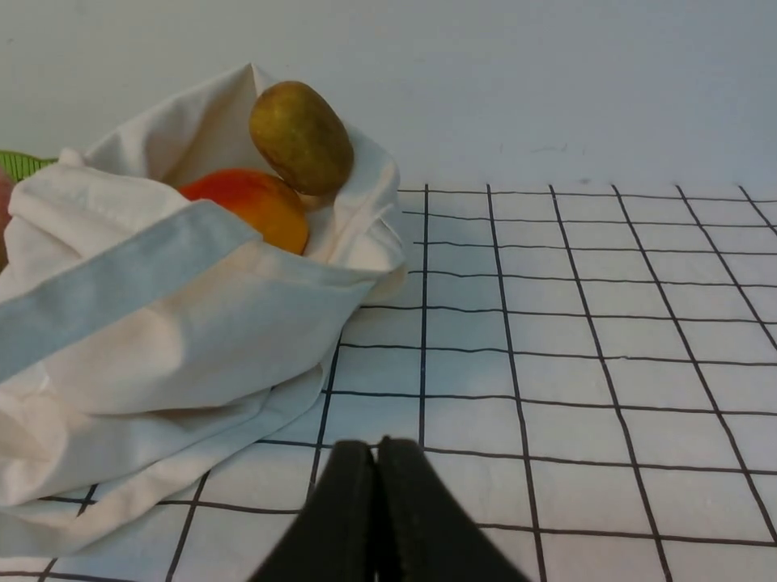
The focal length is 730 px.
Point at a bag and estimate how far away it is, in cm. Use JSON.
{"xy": [139, 356], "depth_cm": 29.1}
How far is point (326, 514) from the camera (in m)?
0.09
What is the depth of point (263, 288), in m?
0.30
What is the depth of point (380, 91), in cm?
54.5
